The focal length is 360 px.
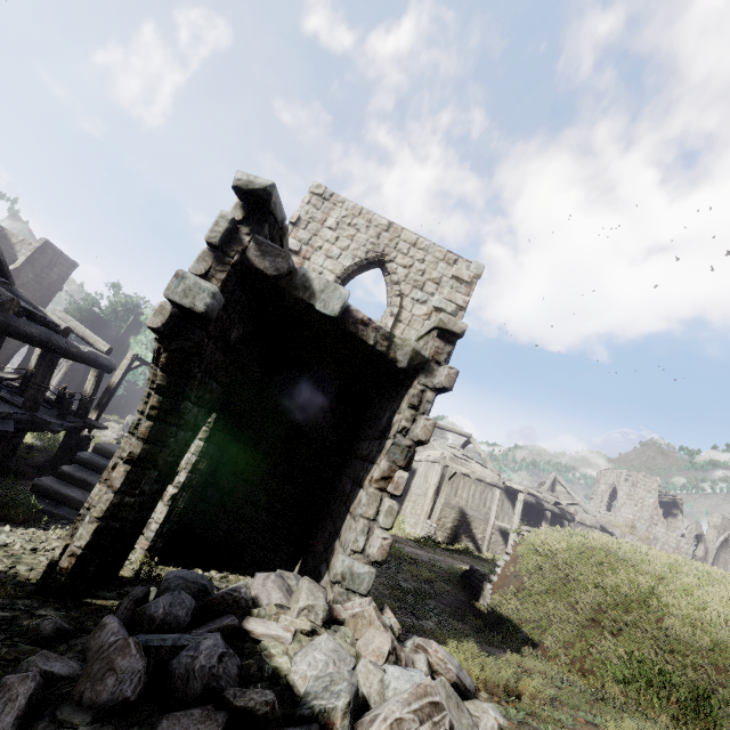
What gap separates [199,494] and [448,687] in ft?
23.4

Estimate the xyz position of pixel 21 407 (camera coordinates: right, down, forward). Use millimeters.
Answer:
(-9981, 1241, 10594)

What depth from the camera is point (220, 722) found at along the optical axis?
2.18 meters

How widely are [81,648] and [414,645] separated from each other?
11.5ft

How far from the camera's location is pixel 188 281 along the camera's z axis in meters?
4.07

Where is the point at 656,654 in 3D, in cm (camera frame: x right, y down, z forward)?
(548, 544, 686)

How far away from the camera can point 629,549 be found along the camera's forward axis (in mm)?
10211

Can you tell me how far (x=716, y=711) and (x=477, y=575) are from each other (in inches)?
363

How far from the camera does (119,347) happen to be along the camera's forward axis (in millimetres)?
30047

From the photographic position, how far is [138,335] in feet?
98.6

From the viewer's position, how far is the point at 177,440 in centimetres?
532

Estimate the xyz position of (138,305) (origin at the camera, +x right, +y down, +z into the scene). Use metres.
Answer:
(-19.47, -5.15, 31.39)

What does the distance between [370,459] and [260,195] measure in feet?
13.9

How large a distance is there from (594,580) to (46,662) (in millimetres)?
10730

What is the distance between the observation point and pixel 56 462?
1257cm

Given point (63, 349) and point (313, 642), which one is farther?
point (63, 349)

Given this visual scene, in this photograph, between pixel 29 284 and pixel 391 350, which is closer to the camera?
pixel 391 350

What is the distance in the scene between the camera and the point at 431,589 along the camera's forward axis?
12.9m

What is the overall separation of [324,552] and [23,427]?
33.1 feet

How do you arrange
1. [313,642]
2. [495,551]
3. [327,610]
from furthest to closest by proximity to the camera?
[495,551], [327,610], [313,642]

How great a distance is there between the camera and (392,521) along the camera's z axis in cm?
516

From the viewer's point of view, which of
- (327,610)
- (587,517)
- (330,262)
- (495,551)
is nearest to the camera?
(327,610)
